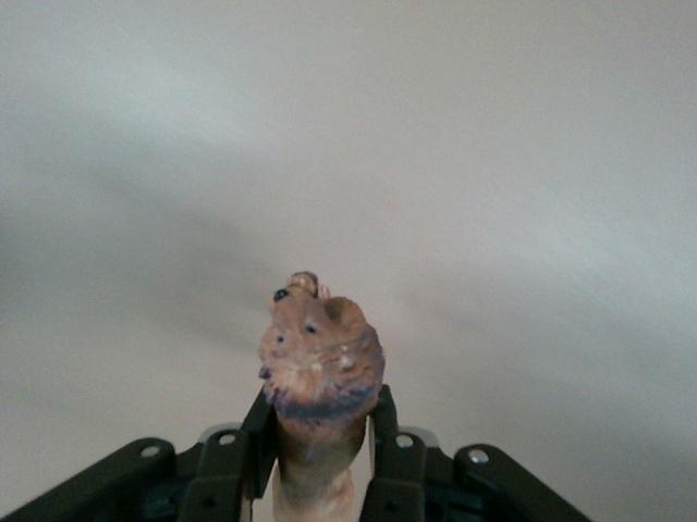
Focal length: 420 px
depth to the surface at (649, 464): 30.8 cm
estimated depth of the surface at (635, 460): 30.8 cm
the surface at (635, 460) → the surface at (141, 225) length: 40.0 cm
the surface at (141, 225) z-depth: 30.2 cm
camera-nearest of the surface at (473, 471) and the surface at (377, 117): the surface at (473, 471)
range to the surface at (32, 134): 29.6 cm
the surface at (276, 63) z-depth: 28.0 cm
